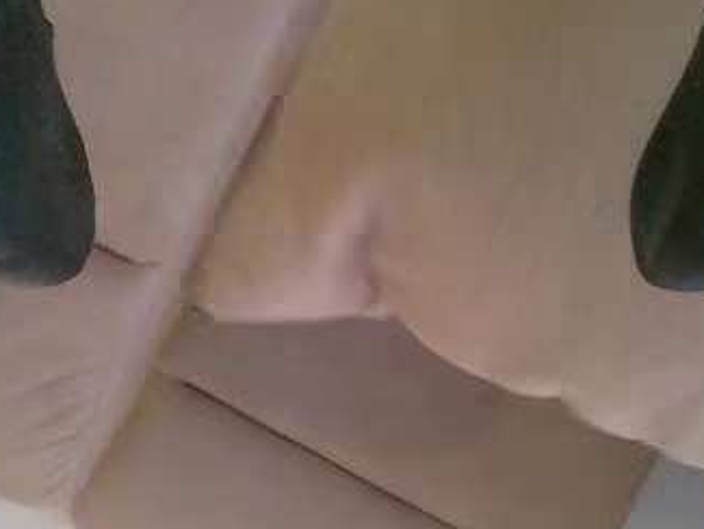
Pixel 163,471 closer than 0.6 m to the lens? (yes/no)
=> No.
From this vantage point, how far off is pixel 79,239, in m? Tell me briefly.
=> 0.098 m.
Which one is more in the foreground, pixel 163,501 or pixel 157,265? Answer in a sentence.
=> Pixel 157,265 is nearer.
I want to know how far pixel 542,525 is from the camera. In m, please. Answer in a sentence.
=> It's 0.884 m away.
